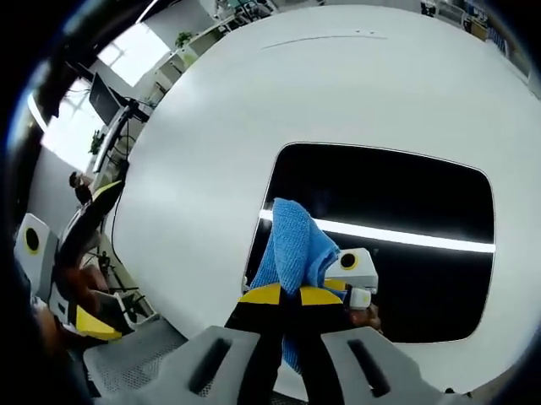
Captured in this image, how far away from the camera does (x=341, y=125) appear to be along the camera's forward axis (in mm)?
166

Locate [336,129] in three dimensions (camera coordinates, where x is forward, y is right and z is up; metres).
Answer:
(0.166, 0.057, 0.079)

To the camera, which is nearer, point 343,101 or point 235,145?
point 343,101

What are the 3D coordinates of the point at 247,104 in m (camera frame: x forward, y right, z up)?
(0.235, -0.052, 0.154)

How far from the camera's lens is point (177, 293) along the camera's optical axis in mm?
177

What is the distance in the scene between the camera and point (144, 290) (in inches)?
8.02

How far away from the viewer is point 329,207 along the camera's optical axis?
14.1 cm

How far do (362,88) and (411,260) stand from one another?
20.3 centimetres

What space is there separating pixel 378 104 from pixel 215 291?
27.3 cm

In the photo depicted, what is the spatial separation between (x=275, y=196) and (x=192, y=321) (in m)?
0.177

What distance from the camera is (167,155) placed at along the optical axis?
282 mm

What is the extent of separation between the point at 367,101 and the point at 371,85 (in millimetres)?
38

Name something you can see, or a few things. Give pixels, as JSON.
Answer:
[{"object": "dark mirror", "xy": [397, 202]}]

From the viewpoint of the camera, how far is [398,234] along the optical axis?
11.3 cm

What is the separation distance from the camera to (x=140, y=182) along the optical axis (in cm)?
30.7

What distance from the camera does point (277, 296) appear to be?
0.084 metres

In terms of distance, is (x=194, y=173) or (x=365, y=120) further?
(x=194, y=173)

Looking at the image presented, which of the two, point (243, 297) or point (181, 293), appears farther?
point (181, 293)
